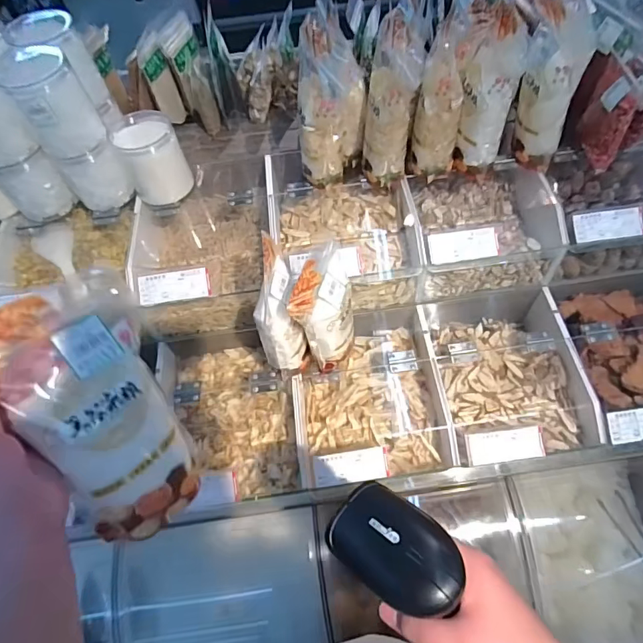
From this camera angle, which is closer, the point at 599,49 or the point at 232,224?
the point at 599,49

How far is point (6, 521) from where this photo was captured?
0.910ft

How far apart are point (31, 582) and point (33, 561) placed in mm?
14

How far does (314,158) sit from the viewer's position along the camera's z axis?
61.7cm

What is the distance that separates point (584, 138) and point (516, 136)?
98 millimetres

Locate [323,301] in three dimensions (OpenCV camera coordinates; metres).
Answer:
(0.003, -0.023, 0.515)

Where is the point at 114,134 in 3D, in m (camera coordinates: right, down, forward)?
(-0.278, -0.253, 0.615)

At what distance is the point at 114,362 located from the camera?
33.2cm

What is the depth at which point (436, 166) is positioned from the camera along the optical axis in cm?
62.6

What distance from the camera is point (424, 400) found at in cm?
67.1

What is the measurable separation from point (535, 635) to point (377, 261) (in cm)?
46.3

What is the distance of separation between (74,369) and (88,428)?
42 mm

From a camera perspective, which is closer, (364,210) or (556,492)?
(364,210)

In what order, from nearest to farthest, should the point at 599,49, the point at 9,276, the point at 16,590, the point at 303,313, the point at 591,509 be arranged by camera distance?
the point at 16,590 → the point at 303,313 → the point at 599,49 → the point at 9,276 → the point at 591,509

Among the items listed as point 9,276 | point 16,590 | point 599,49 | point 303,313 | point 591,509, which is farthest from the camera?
point 591,509

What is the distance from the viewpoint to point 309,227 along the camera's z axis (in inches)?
27.16

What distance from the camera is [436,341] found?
0.692 meters

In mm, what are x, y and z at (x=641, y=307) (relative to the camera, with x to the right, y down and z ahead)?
(497, -22, 683)

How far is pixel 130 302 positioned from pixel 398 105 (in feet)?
1.415

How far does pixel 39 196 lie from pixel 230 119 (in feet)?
1.001

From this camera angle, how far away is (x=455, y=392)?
2.111 feet

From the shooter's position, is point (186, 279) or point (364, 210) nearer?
point (186, 279)

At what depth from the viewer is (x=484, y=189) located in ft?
2.401
